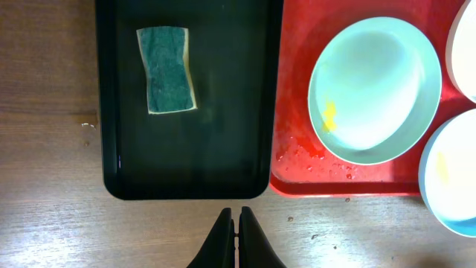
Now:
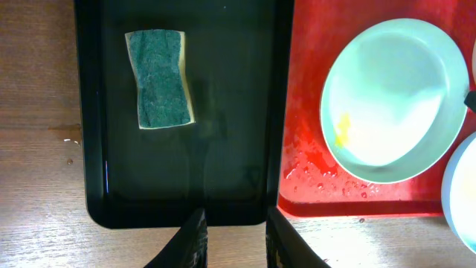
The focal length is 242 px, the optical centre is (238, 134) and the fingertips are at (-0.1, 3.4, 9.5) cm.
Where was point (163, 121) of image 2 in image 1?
[169, 107]
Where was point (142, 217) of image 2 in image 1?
[150, 192]
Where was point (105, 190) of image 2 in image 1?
[118, 166]
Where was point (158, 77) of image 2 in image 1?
[165, 67]
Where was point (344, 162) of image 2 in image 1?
[331, 146]
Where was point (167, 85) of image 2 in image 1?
[173, 75]
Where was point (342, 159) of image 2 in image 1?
[329, 143]
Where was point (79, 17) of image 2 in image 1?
[98, 15]
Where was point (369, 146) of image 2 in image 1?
[353, 131]
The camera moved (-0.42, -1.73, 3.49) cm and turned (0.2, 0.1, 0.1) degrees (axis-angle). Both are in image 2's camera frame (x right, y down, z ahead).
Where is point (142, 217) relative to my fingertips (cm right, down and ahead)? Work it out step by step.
Match in image 1: (150, 192)
Lens distortion: small
Without the rotation = (150, 192) rotated by (-0.2, -0.1, -0.1) degrees = (150, 193)
Disparity in y = 193 - 217 = -24 px
Pixels from centre = 193 - 134 = 59 px
Depth = (focal length × move down - pixels from centre × move ahead) / disparity = (242 × (-1.73) - 59 × 3.49) / (-24) = (-418.66 - 205.91) / (-24) = -624.57 / (-24) = 26.0 cm
Right of the camera = (x - centre x) × depth / focal length = (142 - 238) × 26.0 / 242 = -10.3 cm
Down from the camera = (y - centre y) × depth / focal length = (217 - 134) × 26.0 / 242 = 8.9 cm
Offset = (right, down, depth) - fingertips = (-10.3, 8.9, 26.0) - (-0.1, 3.4, 9.5) = (-10.2, 5.5, 16.5) cm
Is that point where the fingertips would close? no
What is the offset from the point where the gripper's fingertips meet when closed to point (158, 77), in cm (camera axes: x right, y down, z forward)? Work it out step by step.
Match in image 1: (165, 67)
Lens distortion: small
Without the rotation = (165, 67) rotated by (-0.2, -0.1, -0.1) degrees = (164, 68)
Disparity in y = 68 - 77 = -9 px, too small to triangulate
Estimated depth ≈ 22.5 cm
Right of the camera = (x - centre x) × depth / focal length = (158 - 238) × 22.5 / 242 = -7.4 cm
Down from the camera = (y - centre y) × depth / focal length = (77 - 134) × 22.5 / 242 = -5.3 cm
Offset = (right, down, depth) - fingertips = (-7.4, -5.3, 22.5) - (-0.1, 3.4, 9.5) = (-7.3, -8.7, 13.0) cm
Is that point where the fingertips would close? no
